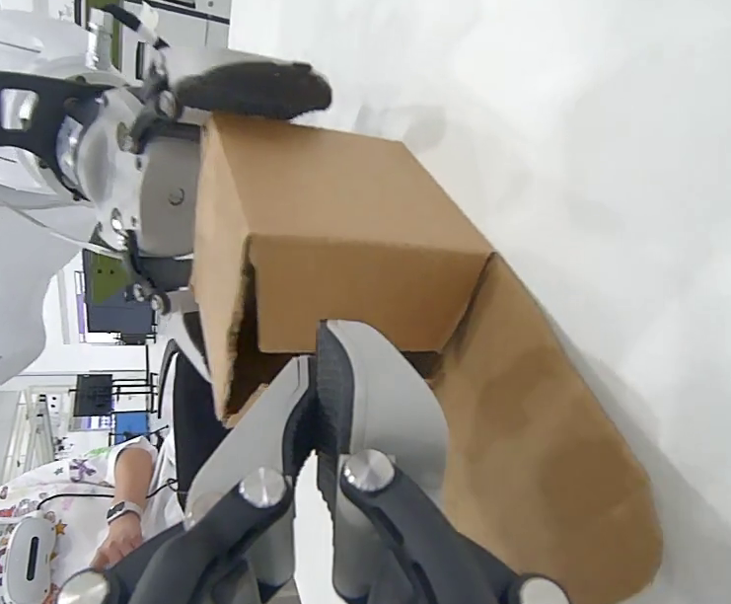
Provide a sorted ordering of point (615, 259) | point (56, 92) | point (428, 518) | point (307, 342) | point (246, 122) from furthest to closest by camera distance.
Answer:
point (56, 92), point (246, 122), point (307, 342), point (615, 259), point (428, 518)

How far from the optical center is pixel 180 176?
204 mm

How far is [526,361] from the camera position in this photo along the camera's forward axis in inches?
5.30

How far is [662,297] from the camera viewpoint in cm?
10.2

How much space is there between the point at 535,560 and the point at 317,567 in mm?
222

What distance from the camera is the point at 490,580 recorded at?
0.228 feet

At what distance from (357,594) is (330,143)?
0.481ft

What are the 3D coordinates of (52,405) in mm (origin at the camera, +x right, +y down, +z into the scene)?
(-3138, 1006, 4404)

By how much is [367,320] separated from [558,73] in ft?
0.280

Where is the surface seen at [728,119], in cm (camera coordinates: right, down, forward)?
(7.0, -3.5, 9.2)

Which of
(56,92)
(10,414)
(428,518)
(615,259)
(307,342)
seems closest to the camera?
(428,518)

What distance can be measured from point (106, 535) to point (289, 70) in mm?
889

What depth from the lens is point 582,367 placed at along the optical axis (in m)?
0.120

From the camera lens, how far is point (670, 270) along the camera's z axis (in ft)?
0.330

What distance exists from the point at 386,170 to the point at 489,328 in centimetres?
6.7

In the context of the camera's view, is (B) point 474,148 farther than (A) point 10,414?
No

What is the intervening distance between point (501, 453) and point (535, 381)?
2.6cm

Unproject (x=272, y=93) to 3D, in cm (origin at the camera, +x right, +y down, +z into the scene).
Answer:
(-3.2, -7.4, 16.9)

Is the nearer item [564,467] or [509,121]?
[564,467]

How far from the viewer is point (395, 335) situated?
0.155 meters

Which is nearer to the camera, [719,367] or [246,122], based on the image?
[719,367]

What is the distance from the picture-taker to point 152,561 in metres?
0.066

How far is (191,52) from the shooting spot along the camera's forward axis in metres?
0.165
